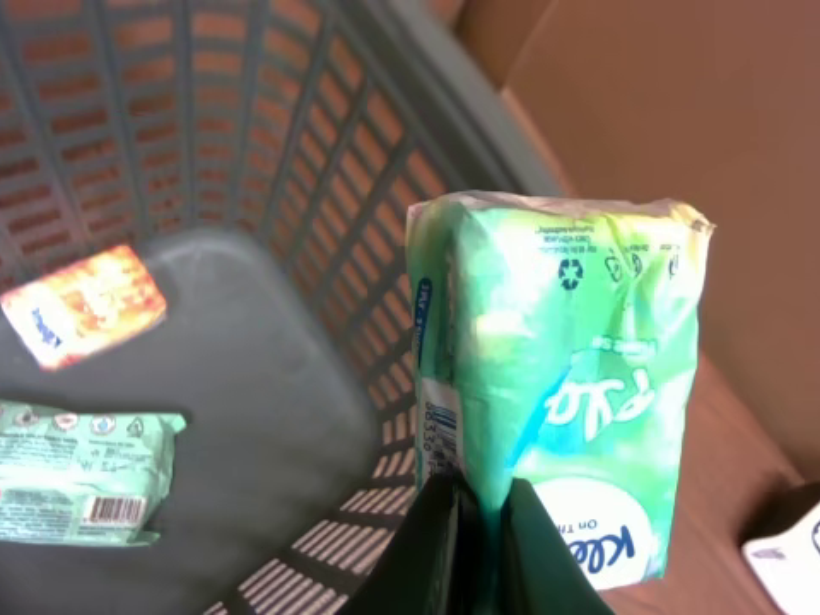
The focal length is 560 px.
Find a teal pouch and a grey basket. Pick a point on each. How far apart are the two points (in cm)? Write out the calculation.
Teal pouch: pixel (50, 477), depth ≈ 30.7 cm
Grey basket: pixel (144, 118), depth ≈ 29.5 cm
Offset in the image plane ≈ 20.5 cm
Depth offset = 30.7 - 29.5 = 1.2 cm
Total distance = √(offset in the image plane² + depth offset²) = √(20.5² + 1.2²) = 20.5 cm
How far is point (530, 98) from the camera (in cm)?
69.0
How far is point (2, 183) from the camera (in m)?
0.273
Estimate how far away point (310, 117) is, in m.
0.305
